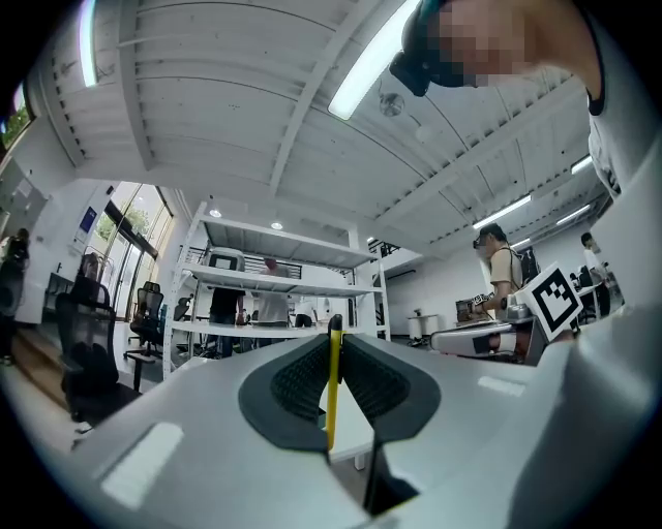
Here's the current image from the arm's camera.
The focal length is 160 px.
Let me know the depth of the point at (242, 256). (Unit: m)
1.269 m.

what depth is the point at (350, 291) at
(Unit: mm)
1699 mm.

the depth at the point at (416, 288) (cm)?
505.5 cm.

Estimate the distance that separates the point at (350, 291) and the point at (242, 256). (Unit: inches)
44.8 in.

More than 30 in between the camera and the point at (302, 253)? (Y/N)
Y.

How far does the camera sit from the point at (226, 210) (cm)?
472.7 cm.

